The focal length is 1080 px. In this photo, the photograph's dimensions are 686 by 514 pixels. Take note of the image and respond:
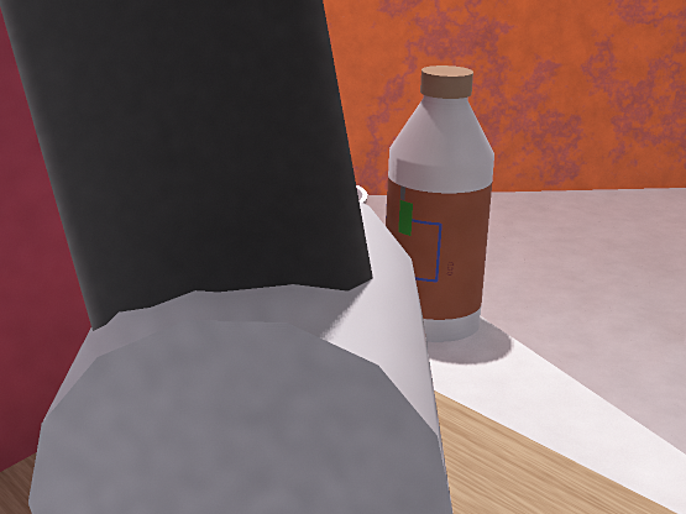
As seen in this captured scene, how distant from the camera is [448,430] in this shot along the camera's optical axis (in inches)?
22.09

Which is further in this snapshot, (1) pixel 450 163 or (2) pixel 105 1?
(1) pixel 450 163

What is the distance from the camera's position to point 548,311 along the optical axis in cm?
251.9

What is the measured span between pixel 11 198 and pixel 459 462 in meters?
0.247

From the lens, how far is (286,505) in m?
0.269

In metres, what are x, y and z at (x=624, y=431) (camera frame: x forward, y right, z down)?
(0.572, 0.147, 0.091)

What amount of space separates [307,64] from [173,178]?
43mm

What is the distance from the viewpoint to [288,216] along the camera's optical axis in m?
0.267

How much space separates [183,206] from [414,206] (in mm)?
386

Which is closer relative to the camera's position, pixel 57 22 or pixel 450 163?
pixel 57 22

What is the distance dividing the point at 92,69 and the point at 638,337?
7.489 feet

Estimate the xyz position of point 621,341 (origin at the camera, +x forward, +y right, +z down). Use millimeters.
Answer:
(2387, 604, 184)

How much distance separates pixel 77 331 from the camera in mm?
529

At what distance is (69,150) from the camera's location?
0.862 ft

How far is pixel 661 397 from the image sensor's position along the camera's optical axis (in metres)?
2.158

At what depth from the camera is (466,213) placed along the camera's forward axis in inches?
25.00
